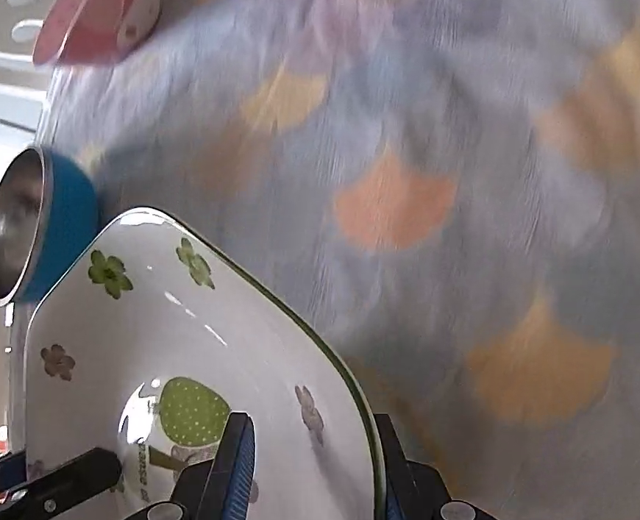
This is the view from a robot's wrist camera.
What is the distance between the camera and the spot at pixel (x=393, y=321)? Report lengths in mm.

Around 189 mm.

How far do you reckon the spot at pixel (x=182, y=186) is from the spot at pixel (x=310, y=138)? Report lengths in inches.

Around 3.6 in.

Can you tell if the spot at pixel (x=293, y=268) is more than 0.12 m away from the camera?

Yes.

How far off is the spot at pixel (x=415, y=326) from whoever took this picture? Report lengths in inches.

Around 7.3 in.

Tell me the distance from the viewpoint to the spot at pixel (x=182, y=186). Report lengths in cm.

Around 26.7 cm.

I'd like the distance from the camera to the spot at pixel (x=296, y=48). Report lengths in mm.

Around 242 mm.

